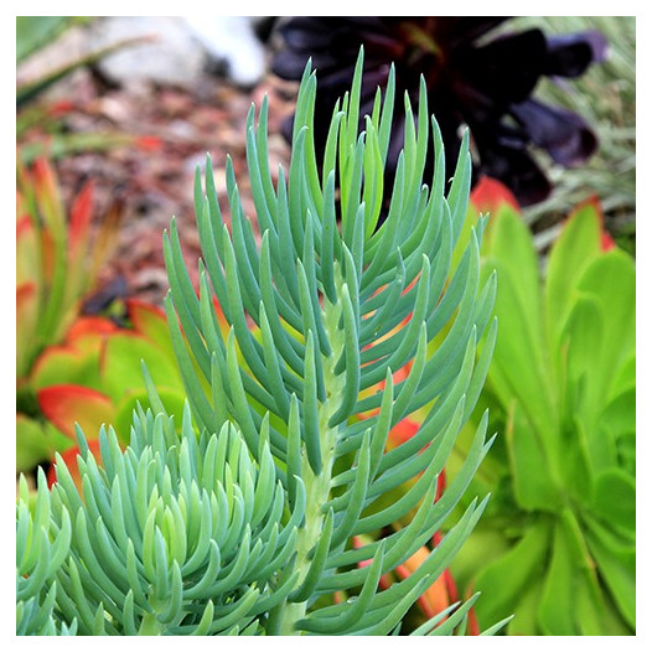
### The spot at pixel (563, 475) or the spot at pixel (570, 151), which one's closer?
The spot at pixel (563, 475).

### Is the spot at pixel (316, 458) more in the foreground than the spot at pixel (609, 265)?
Yes.

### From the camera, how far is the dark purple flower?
86.8 centimetres.

